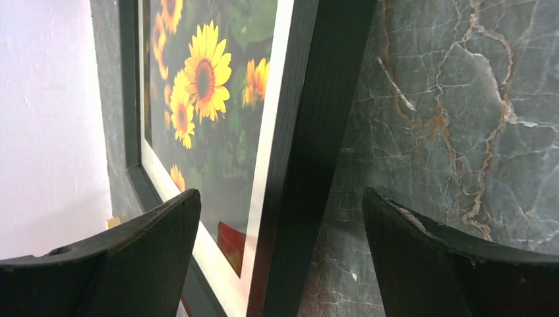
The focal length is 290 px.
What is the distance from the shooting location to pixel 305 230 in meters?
0.137

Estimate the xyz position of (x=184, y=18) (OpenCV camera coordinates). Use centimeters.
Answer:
(-7.8, -11.0, 22.2)

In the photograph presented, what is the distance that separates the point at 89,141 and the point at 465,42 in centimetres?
62.3

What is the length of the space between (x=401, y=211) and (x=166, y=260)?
8.8cm

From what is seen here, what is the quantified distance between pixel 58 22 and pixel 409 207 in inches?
23.58

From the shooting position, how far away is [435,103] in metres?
0.132

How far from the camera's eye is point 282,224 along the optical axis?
131 mm

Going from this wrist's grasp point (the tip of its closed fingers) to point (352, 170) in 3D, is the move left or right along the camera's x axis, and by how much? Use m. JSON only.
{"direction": "right", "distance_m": 0.043}

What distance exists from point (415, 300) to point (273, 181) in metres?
0.071

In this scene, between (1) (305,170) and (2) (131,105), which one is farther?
(2) (131,105)

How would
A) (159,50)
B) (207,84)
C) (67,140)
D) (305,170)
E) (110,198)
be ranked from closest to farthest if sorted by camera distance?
(305,170), (207,84), (159,50), (67,140), (110,198)

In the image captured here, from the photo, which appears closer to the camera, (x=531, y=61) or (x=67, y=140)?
(x=531, y=61)

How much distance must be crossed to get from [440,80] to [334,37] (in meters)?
0.056

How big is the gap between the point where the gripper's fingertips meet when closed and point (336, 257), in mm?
71

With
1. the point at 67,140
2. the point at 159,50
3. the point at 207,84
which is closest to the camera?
the point at 207,84

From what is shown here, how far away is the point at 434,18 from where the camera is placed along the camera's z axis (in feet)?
0.416

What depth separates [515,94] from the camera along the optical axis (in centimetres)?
11.2

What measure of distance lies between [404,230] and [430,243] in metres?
0.015

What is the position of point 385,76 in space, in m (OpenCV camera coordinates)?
(0.052, -0.043, 0.147)

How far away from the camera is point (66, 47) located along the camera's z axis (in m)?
0.484

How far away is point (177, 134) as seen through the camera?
25.9 cm

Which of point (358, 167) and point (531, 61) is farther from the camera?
point (358, 167)

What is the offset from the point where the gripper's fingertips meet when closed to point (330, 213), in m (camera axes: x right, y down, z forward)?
(0.032, 0.017, 0.037)

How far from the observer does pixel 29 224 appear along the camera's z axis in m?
0.520

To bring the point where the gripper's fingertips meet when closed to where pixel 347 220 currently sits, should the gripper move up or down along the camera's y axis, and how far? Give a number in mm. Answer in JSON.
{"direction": "down", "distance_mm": 20}

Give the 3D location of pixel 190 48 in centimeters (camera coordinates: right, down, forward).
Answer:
(-7.3, -8.5, 21.9)

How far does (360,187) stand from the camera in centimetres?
16.7
